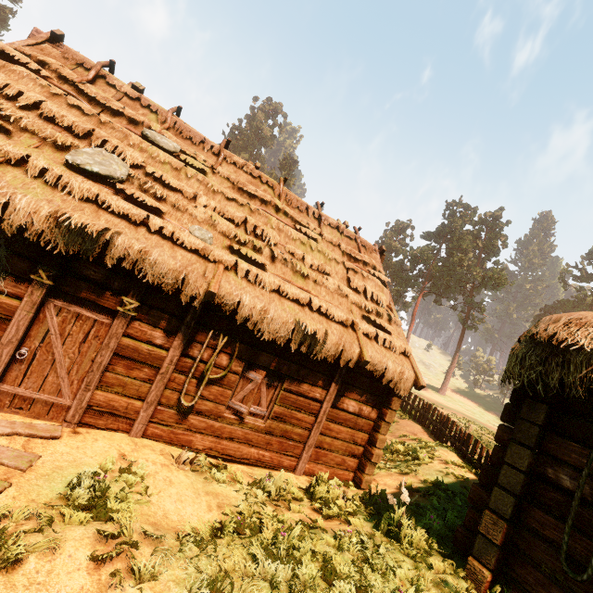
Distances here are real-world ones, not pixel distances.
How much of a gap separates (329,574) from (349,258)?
8.67 m

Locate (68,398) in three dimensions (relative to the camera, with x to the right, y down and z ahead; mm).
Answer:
(-4315, 1934, 5602)

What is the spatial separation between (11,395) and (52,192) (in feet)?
12.1

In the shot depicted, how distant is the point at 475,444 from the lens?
421 inches

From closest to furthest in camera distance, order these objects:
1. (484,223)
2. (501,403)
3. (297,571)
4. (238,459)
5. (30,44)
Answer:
(297,571) → (238,459) → (30,44) → (484,223) → (501,403)

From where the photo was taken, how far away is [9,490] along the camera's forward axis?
12.0ft

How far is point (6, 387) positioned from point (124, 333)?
204 cm

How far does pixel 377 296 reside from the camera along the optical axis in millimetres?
10156

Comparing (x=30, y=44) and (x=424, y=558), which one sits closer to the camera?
(x=424, y=558)

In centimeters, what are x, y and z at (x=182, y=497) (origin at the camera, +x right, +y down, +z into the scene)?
(-186, 328, 485)

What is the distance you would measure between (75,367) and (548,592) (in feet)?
26.9

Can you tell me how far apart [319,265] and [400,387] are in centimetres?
420

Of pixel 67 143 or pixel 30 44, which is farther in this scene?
pixel 30 44

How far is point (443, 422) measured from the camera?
14.1 metres

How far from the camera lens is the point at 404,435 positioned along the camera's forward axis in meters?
14.0

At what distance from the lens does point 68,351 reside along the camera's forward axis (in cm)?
556

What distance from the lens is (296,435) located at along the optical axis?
294 inches

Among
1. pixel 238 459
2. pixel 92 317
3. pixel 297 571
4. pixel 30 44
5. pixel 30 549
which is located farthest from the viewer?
pixel 30 44

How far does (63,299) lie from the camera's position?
5.48 m

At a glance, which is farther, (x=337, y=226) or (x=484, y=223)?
(x=484, y=223)

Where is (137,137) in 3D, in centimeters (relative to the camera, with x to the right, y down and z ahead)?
(-394, -394, 734)

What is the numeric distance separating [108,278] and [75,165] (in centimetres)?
225

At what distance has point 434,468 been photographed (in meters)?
9.53
